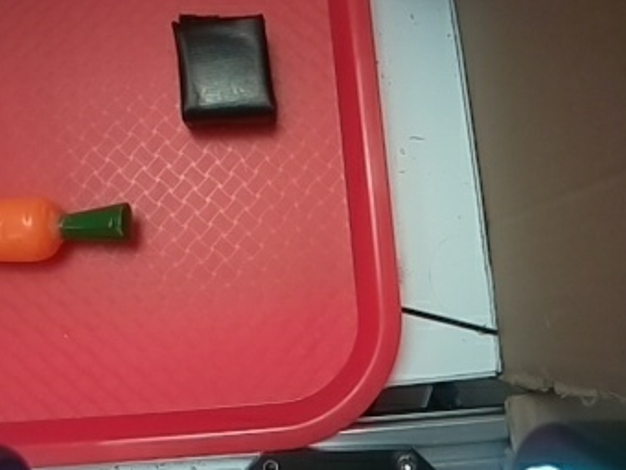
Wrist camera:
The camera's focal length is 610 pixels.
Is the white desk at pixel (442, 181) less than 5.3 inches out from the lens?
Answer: no
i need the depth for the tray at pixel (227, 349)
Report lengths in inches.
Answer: 11.9 inches
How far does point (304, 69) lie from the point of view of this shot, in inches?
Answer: 12.7 inches
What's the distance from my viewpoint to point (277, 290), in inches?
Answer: 12.2 inches
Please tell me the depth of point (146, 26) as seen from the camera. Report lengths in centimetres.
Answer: 31.7 centimetres
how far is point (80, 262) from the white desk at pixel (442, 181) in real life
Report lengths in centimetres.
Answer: 19.2 centimetres
